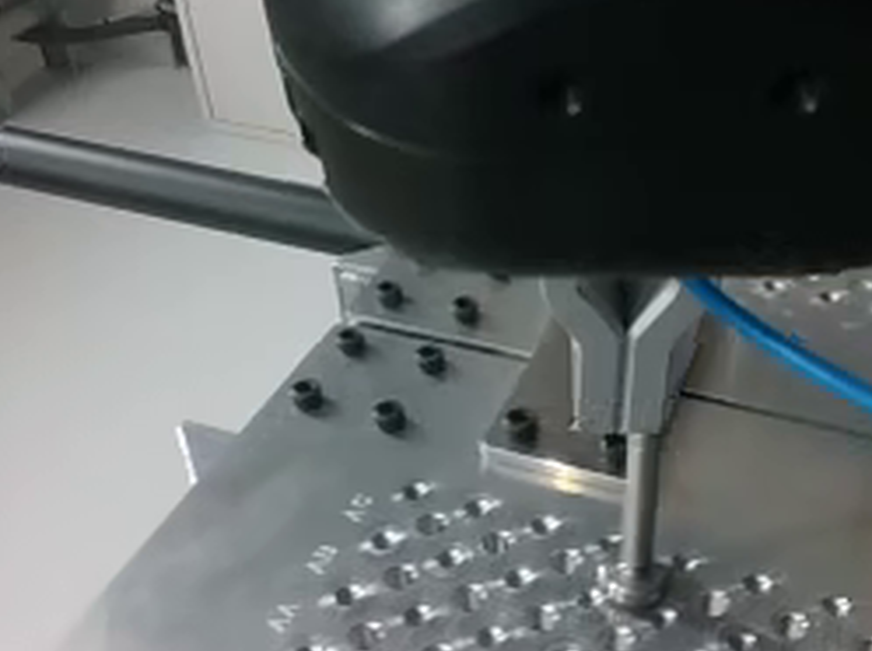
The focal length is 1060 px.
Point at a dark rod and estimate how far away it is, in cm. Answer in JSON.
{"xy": [47, 159], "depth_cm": 53.1}
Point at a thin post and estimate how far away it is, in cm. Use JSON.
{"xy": [642, 516], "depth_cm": 26.3}
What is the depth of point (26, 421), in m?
1.371
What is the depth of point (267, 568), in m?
0.291
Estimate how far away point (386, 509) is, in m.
0.307
